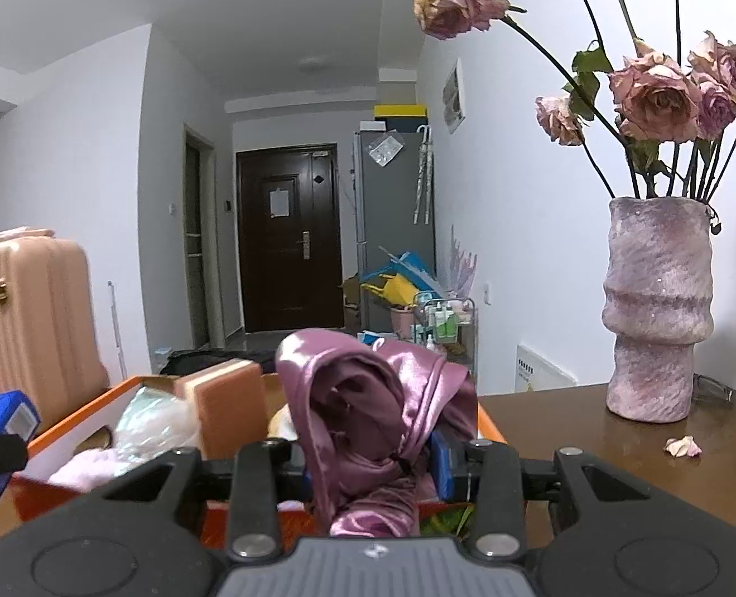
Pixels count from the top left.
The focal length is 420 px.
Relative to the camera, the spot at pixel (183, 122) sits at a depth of 3.14m.
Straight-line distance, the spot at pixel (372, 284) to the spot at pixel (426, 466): 2.82m.
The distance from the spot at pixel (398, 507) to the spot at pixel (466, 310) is 1.95m.
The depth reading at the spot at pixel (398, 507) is 0.10m.
